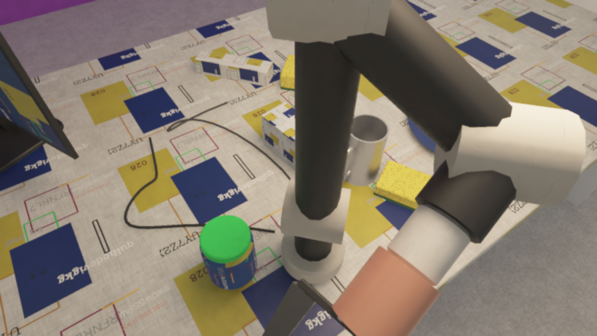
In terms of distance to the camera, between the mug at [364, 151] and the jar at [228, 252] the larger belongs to the mug.
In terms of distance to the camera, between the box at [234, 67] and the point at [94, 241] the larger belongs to the box at [234, 67].
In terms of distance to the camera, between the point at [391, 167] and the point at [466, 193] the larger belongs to the point at [391, 167].
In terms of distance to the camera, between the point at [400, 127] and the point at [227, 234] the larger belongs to the point at [400, 127].
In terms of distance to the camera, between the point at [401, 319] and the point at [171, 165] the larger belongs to the point at [171, 165].
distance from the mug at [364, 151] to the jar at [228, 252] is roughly 10.9 inches
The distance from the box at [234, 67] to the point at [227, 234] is 19.1 inches.
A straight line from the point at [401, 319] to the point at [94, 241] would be 21.0 inches long.
